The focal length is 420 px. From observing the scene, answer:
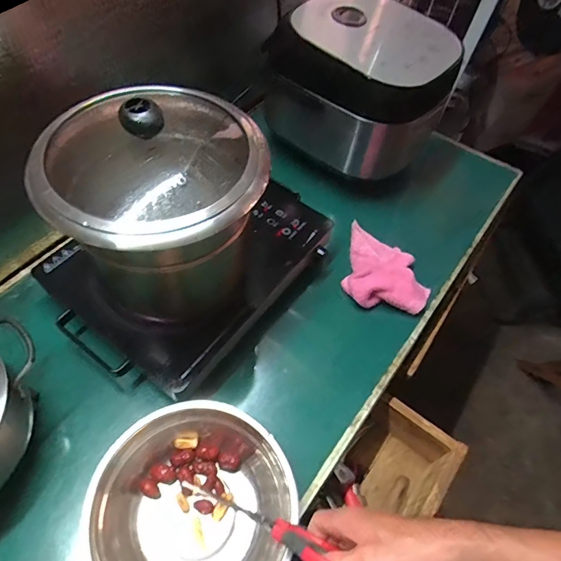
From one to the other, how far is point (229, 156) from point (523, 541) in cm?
51.7

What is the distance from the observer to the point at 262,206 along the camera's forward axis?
74.5 cm

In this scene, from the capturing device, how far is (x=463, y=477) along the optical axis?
1.344 meters

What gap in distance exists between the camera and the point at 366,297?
0.703 m

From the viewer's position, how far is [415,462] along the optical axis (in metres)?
0.753

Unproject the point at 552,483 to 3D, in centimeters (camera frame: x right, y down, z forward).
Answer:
(89.2, 66.7, 141.2)

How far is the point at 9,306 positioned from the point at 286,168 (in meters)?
0.614

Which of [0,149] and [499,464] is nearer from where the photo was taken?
[0,149]

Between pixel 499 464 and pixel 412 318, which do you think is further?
pixel 499 464

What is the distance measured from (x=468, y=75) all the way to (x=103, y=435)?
1.255 m

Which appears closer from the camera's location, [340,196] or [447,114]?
[340,196]

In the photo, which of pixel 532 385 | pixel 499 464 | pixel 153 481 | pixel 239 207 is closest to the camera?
pixel 239 207

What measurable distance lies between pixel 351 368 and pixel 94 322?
41.2 centimetres

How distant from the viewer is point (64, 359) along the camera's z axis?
623 mm

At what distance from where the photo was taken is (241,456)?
55.1cm

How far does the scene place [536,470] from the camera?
141.6 centimetres

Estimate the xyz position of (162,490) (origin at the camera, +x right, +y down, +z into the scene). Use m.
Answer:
(-0.153, 0.273, 0.540)

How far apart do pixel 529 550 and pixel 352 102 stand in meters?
0.670

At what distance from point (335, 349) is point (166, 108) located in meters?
0.438

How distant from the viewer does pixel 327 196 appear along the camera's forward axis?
37.08 inches

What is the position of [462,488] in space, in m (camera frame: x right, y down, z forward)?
(0.569, 0.655, 1.339)

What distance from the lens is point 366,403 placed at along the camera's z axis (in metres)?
0.634

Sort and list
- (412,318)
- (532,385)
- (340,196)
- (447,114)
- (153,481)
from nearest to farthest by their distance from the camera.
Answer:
1. (153,481)
2. (412,318)
3. (340,196)
4. (447,114)
5. (532,385)
